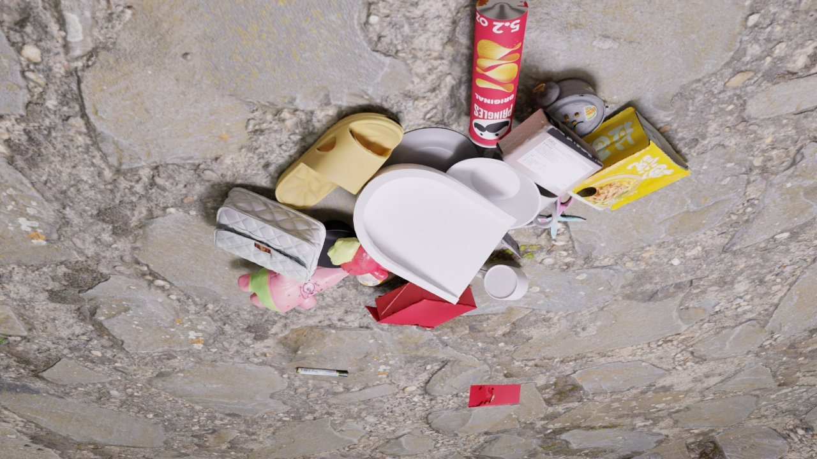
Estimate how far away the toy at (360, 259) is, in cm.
110.1
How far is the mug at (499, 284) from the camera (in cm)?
126.7
